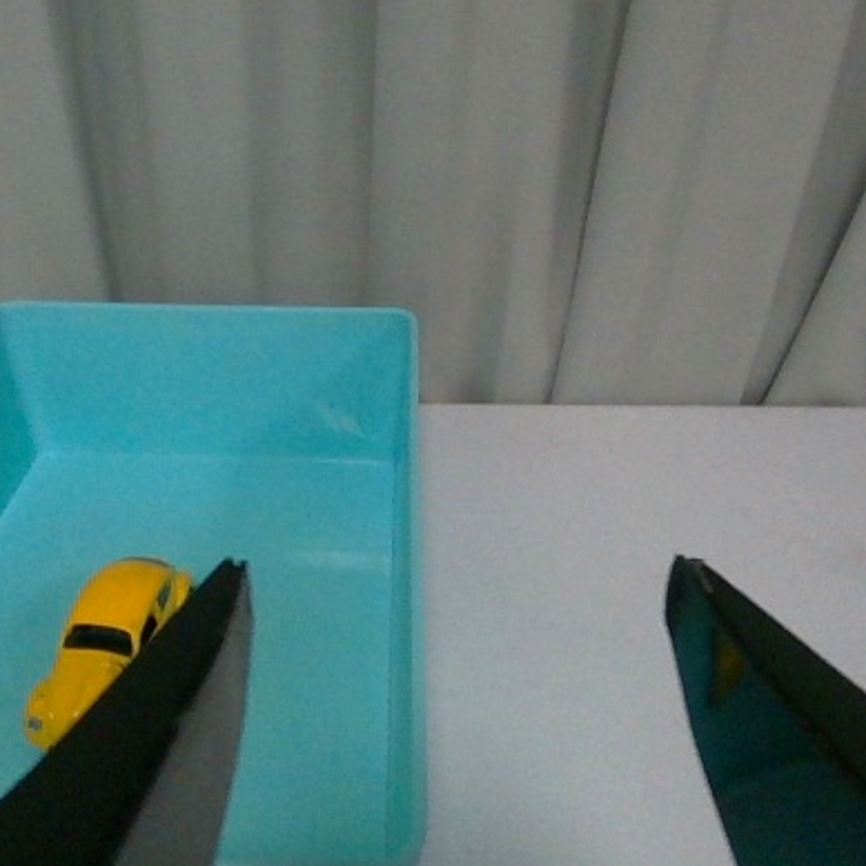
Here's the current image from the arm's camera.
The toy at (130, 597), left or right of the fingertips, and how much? 11.2 centimeters to the left, roughly.
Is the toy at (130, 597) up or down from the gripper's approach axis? It's down in the gripper's frame.
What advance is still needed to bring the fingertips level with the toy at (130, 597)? 21.3 centimeters ahead.
